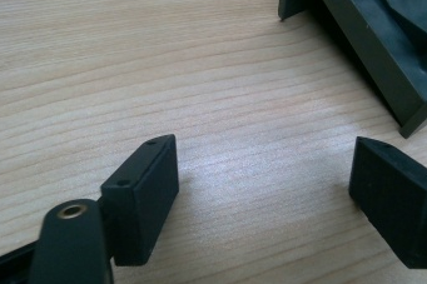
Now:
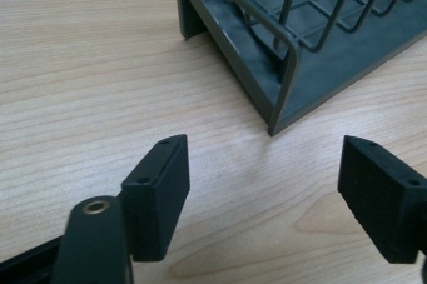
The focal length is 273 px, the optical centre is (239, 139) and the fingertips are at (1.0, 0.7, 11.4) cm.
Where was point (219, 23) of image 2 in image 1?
out of view
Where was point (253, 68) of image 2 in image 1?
[390, 47]
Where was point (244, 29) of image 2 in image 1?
out of view
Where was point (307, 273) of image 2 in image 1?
out of view
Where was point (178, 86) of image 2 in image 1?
[280, 75]
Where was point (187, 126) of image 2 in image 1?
[297, 123]
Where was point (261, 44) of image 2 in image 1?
[396, 18]
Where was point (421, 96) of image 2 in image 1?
out of view
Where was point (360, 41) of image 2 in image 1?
out of view
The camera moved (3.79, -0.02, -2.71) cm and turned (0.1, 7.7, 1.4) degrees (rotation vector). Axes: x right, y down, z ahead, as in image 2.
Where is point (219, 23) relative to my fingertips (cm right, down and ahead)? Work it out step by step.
Same point in image 1: out of view, so can't triangulate
Depth ~ 14.3 cm
Right of the camera = (x - centre x) * depth / focal length = (219 - 239) * 14.3 / 273 = -1.0 cm
Down from the camera = (y - centre y) * depth / focal length = (23 - 139) * 14.3 / 273 = -6.1 cm
Offset = (right, down, depth) - fingertips = (-1.0, -6.1, 14.3) - (1.0, 0.7, 11.4) = (-2.0, -6.8, 2.9) cm
Would closing now pinch that exact spot? no
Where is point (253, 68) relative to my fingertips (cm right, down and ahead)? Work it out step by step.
Same point in image 1: (390, 47)
Lens distortion: small
Without the rotation = (390, 47) rotated by (-0.1, -7.7, -1.4) degrees = (343, 50)
Shift in x = 343 - 253 = 90 px
Pixels from centre = 343 - 239 = 104 px
Depth = (focal length * move right - pixels from centre * move ahead) / shift = (273 * 3.79 - 104 * (-2.71)) / 90 = (1034.67 - (-281.84)) / 90 = 1316.51 / 90 = 14.6 cm
Right of the camera = (x - centre x) * depth / focal length = (253 - 239) * 14.6 / 273 = 0.7 cm
Down from the camera = (y - centre y) * depth / focal length = (68 - 139) * 14.6 / 273 = -3.8 cm
Offset = (right, down, depth) - fingertips = (0.7, -3.8, 14.6) - (1.0, 0.7, 11.4) = (-0.3, -4.5, 3.2) cm
Would closing now pinch that exact spot? no
